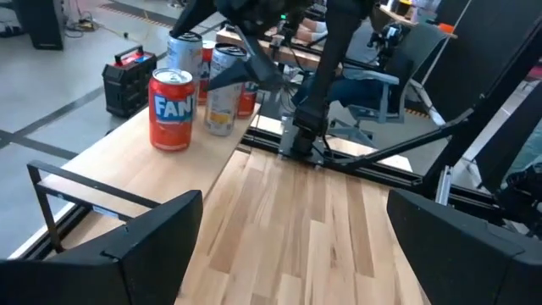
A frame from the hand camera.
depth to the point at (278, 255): 512 mm
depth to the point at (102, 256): 58 mm
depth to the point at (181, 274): 88 mm
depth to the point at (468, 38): 3705 mm
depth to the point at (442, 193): 702 mm
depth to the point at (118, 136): 447 mm
